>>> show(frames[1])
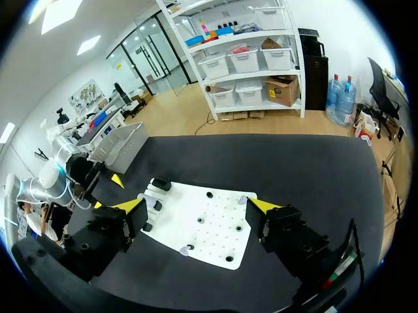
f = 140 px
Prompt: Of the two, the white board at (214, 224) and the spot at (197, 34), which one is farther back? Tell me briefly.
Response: The spot at (197, 34), it's more distant.

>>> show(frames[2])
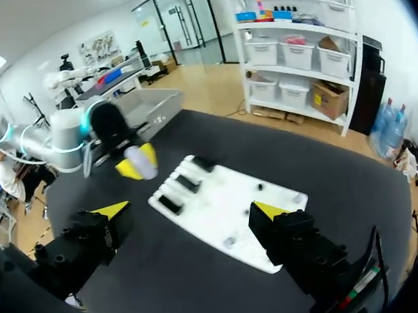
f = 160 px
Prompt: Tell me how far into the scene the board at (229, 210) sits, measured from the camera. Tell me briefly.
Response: The depth is 29 centimeters.

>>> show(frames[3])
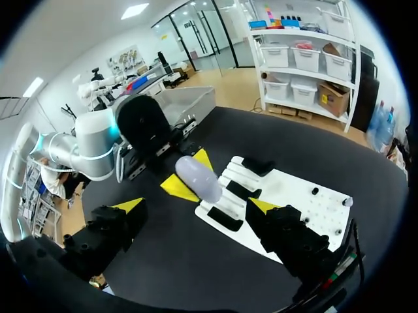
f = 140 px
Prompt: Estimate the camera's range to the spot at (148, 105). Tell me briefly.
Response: I'd estimate 18 centimeters.

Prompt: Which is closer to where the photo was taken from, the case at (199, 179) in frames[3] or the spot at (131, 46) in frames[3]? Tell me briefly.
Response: The case at (199, 179) in frames[3] is closest.

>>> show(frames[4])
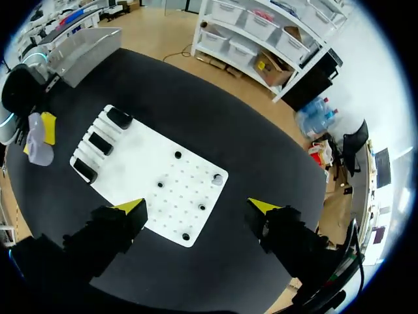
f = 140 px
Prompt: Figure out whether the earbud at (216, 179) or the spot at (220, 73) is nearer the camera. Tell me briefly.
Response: The earbud at (216, 179) sits closer.

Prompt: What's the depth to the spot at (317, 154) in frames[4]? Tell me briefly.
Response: About 114 centimeters.

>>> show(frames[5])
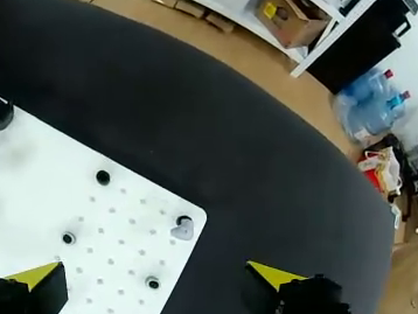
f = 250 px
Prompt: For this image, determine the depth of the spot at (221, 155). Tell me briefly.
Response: Somewhere near 25 centimeters.

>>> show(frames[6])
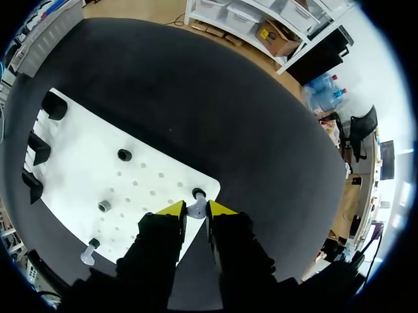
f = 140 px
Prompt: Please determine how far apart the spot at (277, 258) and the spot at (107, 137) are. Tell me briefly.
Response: That's roughly 30 centimeters.

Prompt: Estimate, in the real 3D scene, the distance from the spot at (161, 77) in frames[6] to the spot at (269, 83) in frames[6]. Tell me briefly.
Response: Approximately 15 centimeters.

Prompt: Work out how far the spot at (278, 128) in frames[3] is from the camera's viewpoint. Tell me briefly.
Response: I'd estimate 33 centimeters.

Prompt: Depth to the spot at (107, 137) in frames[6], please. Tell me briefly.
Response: 12 centimeters.

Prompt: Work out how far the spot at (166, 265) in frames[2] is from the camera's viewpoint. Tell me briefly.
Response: Roughly 24 centimeters.

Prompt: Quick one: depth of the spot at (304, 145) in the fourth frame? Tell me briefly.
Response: Its depth is about 134 centimeters.

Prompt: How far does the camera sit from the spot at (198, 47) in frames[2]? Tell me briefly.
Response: Close to 331 centimeters.

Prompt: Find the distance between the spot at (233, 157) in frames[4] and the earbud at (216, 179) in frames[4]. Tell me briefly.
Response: Looks like 7 centimeters.

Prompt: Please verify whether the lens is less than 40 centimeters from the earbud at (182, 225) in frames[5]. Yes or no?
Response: Yes.

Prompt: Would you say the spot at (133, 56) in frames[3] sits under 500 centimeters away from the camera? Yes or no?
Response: Yes.

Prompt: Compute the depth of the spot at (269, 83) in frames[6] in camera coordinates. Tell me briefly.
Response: That's 17 centimeters.

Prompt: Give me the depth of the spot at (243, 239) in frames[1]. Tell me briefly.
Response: 20 centimeters or so.

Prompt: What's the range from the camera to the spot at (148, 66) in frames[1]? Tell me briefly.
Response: It's about 332 centimeters away.

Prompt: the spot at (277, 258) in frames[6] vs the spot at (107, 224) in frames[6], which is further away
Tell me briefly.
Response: Looks like the spot at (277, 258) in frames[6].

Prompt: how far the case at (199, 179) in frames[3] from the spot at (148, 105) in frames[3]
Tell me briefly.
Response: 13 centimeters or so.

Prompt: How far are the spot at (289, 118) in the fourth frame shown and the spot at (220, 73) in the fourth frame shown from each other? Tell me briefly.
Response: Around 98 centimeters.

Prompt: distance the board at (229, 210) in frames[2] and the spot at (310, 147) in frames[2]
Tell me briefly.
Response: 26 centimeters

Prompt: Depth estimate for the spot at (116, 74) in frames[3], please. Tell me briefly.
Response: Estimated at 310 centimeters.

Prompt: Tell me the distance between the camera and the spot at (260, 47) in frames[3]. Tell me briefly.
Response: Looks like 96 centimeters.

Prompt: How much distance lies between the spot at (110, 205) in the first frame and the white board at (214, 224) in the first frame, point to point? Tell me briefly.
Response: Somewhere around 40 centimeters.

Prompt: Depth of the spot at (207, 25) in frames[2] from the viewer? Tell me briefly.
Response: Approximately 273 centimeters.

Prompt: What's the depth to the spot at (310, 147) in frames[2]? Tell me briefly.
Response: It's 35 centimeters away.

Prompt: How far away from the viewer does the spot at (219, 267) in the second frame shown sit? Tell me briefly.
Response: About 23 centimeters.

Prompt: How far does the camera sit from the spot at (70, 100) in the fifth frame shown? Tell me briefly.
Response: Estimated at 22 centimeters.

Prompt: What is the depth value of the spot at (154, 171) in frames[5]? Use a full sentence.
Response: The camera is 22 centimeters from the spot at (154, 171) in frames[5].

